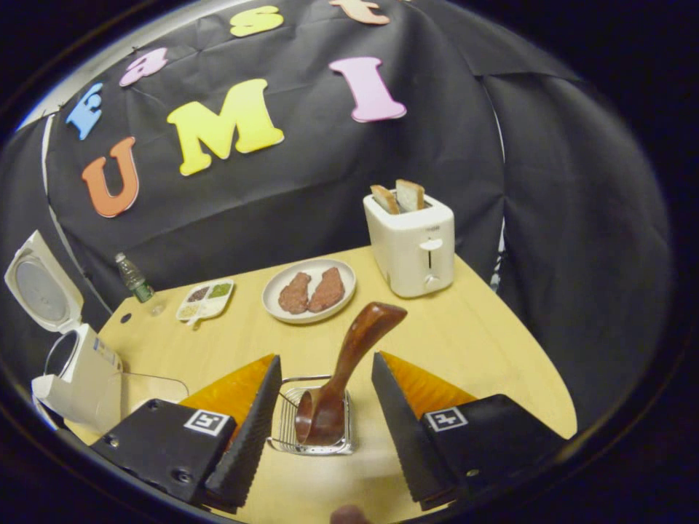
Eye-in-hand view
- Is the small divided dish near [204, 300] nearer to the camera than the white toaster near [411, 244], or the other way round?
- The white toaster is nearer.
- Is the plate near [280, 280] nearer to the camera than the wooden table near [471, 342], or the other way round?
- The wooden table is nearer.
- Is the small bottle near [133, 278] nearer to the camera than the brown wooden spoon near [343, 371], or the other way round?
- The brown wooden spoon is nearer.
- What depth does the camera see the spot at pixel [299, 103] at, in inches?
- About 21.2in from the camera.
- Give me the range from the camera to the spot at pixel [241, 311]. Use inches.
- It's about 18.7in away.
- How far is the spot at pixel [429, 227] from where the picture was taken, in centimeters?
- Close to 33.6cm.
